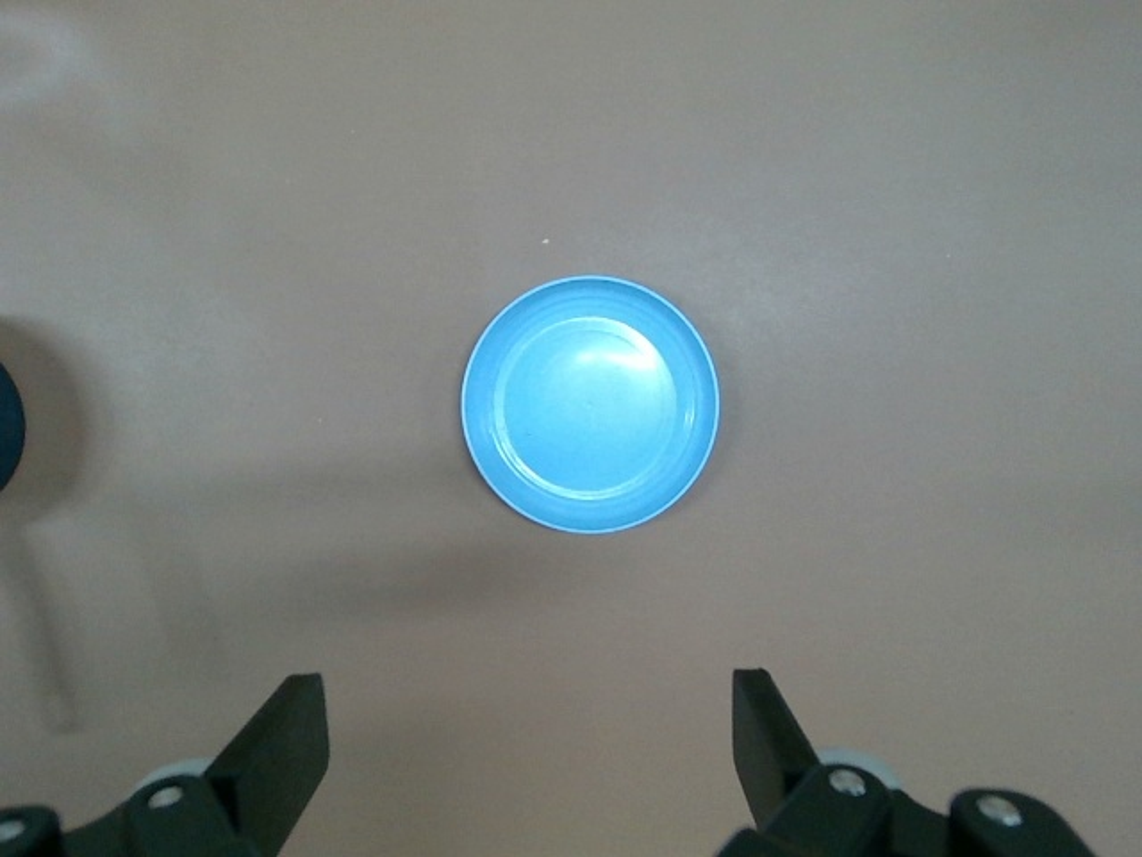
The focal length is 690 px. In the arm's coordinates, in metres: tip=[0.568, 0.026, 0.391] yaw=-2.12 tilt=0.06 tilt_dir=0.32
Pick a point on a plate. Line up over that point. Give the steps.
Plate: at (591, 404)
Going straight down, the gripper lands at: (579, 469)
Offset right in the image ≈ 0.009 m
Offset up in the image ≈ 0.052 m
Image right, in the arm's axes = (cos(yaw), sin(yaw)) = (cos(-2.12), sin(-2.12)) = (-0.522, -0.853)
Image up, in the arm's axes = (-sin(yaw), cos(yaw)) = (0.853, -0.522)
Move = offset right * image right + offset up * image up = 0.009 * (-0.522, -0.853) + 0.052 * (0.853, -0.522) = (0.040, -0.035) m
Target = tip + move = (0.568, 0.026) + (0.040, -0.035) = (0.608, -0.009) m
Distance to move = sqrt(0.040^2 + (-0.035)^2) = 0.053 m
Lined up already (within 0.02 m)? 0.053 >= 0.02, so no
